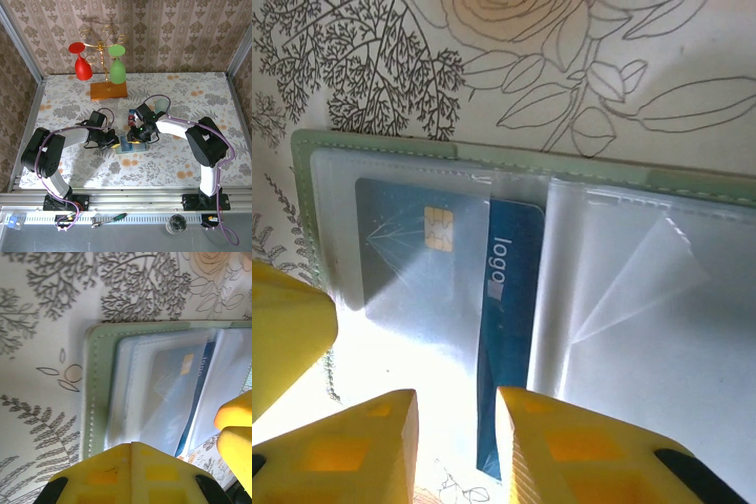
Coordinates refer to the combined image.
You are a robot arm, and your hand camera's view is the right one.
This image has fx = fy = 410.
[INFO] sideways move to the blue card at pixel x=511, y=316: 1.4 centimeters right.
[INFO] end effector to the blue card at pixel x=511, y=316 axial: 2.0 centimeters.
